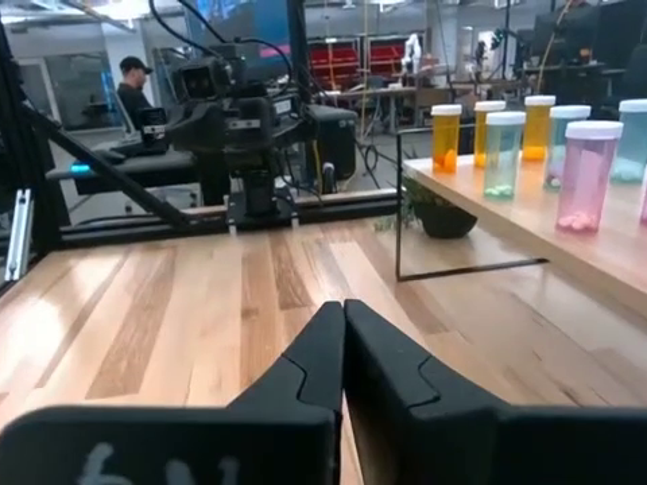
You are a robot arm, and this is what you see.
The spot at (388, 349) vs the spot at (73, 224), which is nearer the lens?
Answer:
the spot at (388, 349)
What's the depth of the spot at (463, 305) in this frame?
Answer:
48.8 cm
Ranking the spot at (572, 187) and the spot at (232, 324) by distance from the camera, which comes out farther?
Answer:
the spot at (232, 324)
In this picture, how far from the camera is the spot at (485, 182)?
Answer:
35.1 cm
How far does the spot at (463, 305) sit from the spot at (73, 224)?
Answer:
67.5 cm
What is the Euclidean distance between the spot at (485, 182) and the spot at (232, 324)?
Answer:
28.8 cm
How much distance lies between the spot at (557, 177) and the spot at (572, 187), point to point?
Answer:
10.1 cm
